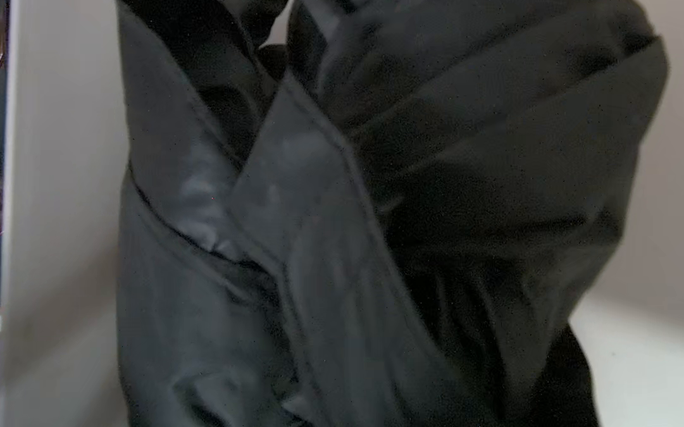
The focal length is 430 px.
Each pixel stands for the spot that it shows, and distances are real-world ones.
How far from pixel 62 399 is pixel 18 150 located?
6.1 cm

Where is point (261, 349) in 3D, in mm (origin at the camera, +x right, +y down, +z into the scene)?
(-16, 26, 101)

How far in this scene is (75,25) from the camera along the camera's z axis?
0.12m

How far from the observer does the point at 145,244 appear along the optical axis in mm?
105

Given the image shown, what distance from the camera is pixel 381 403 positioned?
0.07 m

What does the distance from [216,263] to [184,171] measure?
1.8cm

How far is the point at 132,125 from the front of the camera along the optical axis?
10.0cm

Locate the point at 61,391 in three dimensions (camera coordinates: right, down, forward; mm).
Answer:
(-70, 42, 137)

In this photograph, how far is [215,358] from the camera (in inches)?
4.07

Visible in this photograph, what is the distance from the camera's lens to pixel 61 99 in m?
0.12

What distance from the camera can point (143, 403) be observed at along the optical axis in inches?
4.63

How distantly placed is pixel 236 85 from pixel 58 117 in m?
0.06

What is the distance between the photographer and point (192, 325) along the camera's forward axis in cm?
10.3

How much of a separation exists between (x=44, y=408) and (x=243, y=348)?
0.07 meters

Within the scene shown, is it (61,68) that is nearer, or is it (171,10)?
(171,10)

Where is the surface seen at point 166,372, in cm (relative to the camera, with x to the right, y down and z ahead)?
(-3.6, 3.2, 11.0)

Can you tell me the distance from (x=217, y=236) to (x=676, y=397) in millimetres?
116

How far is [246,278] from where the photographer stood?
0.10 m
